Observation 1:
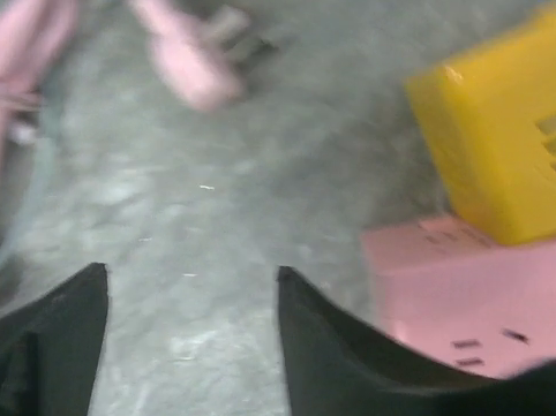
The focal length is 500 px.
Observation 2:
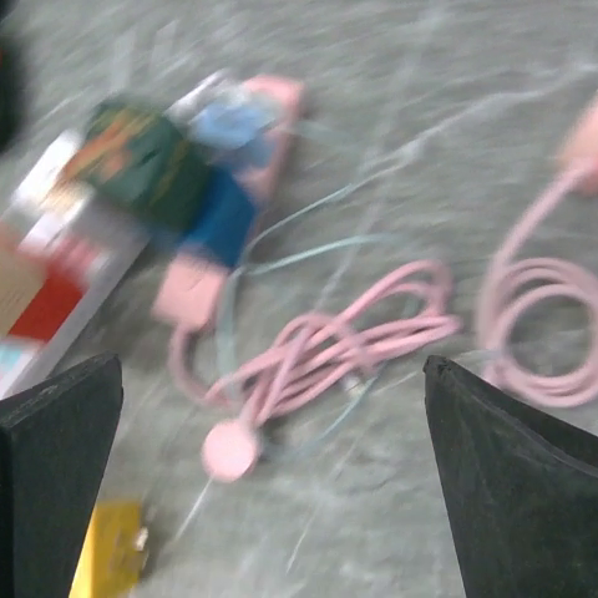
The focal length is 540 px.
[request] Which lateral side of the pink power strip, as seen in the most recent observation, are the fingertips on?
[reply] right
